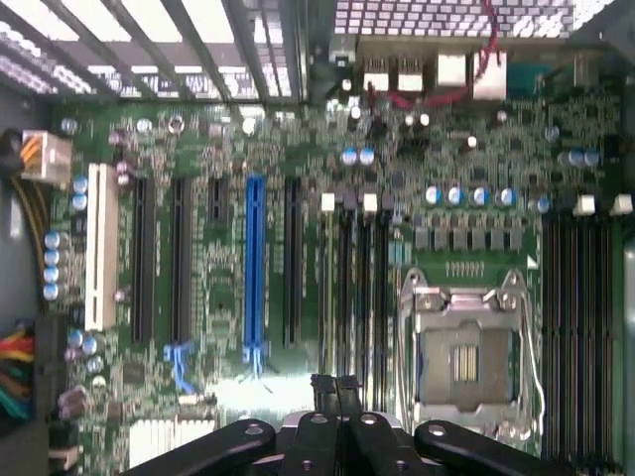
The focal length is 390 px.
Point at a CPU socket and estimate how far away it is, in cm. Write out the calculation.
Position in the image: (465, 360)
Opposite edges: (407, 357), (536, 354)
Size in the image = √((536 − 407)² + (357 − 354)²) = 129 px
Physical size ≈ 7.1 cm
Depth = focal length × physical size ÷ size in the image = 390 × 7.1 ÷ 129 = 21.5 cm
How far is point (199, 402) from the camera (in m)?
0.214
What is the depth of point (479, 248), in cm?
21.6
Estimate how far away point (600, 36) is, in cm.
17.9
